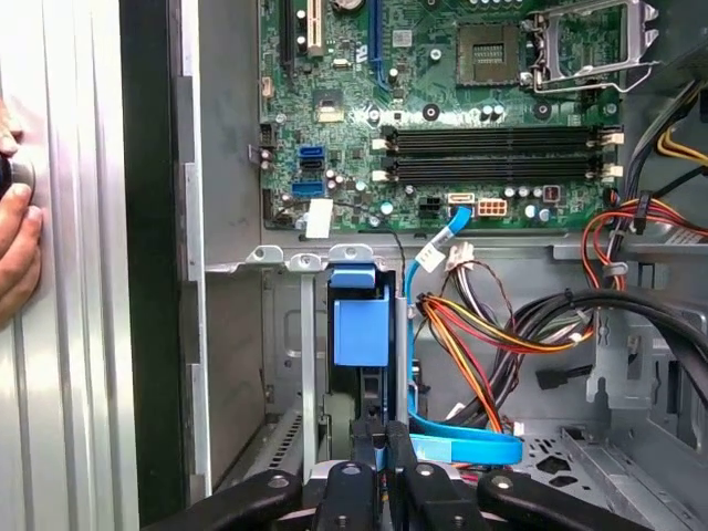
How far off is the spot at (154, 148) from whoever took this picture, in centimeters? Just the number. 15.8
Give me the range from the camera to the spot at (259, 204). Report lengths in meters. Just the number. 0.319
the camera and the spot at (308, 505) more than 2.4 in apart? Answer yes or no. yes
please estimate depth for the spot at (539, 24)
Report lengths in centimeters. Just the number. 28.7
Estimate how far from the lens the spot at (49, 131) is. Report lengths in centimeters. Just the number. 34.4
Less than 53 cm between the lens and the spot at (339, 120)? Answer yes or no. yes
